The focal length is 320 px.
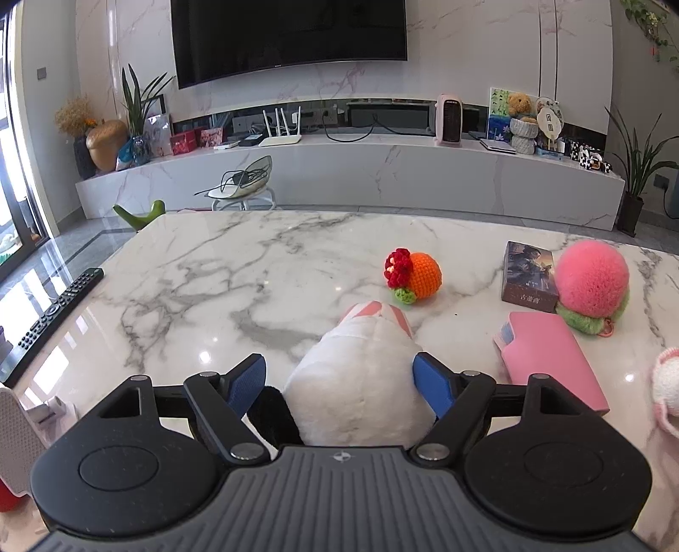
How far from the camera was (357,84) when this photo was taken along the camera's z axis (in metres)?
1.283

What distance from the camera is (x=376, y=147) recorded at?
1.223 meters

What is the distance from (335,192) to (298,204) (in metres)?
0.188

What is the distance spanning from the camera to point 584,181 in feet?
3.579

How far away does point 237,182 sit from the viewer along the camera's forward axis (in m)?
1.167

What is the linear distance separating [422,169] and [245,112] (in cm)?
96.1

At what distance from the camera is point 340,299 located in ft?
0.942

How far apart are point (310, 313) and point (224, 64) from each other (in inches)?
60.09

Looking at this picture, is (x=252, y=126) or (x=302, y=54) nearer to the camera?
(x=302, y=54)

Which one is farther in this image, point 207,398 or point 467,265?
point 467,265

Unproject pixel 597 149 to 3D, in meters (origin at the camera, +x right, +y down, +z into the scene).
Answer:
(1.315, -0.690, 1.118)

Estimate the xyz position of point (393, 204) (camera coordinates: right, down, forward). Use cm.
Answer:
(23.0, -35.5, 136.8)

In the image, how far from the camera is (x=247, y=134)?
1.485 m

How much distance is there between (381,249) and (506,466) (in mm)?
315

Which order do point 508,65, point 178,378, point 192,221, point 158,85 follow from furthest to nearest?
point 158,85, point 508,65, point 192,221, point 178,378

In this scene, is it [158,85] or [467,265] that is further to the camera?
[158,85]

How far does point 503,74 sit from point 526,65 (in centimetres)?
14.1

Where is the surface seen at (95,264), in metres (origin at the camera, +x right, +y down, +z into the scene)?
(-1.256, -0.100, 1.257)

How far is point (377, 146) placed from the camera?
1.220 meters

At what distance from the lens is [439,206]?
133.2 cm

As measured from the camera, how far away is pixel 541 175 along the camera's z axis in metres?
1.137

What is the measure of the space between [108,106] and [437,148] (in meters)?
2.093

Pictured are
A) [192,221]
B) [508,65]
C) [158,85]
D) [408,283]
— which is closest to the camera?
[408,283]
